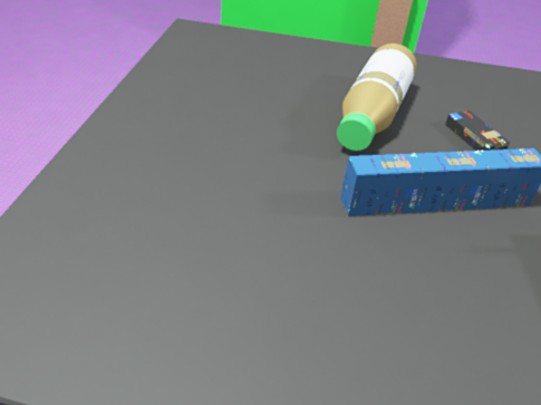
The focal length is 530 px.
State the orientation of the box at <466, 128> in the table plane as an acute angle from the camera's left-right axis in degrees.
67 degrees
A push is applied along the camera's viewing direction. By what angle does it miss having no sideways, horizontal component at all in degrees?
48 degrees
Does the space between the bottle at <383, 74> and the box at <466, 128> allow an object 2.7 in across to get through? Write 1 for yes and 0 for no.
0
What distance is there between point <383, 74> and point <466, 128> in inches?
3.6 in
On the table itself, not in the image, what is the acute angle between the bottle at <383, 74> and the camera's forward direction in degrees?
20 degrees
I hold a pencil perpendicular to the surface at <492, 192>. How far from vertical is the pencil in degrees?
90 degrees
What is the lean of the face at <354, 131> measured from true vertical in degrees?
0 degrees
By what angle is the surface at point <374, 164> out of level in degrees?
0 degrees
